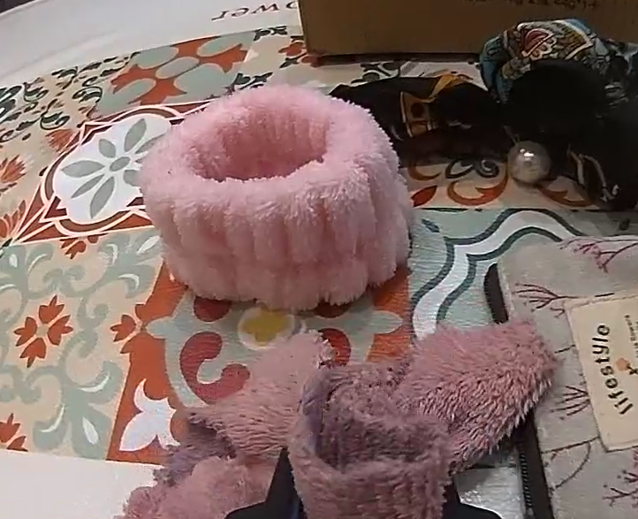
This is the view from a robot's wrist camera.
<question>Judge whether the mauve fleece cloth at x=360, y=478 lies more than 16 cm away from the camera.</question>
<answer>nope</answer>
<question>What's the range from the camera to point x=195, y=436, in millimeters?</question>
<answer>135 mm</answer>
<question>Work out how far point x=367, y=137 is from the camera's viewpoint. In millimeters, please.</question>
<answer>150 mm</answer>
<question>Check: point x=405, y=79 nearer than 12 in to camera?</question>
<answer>yep</answer>
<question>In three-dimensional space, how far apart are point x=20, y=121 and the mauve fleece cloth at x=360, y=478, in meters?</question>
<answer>0.348 m</answer>
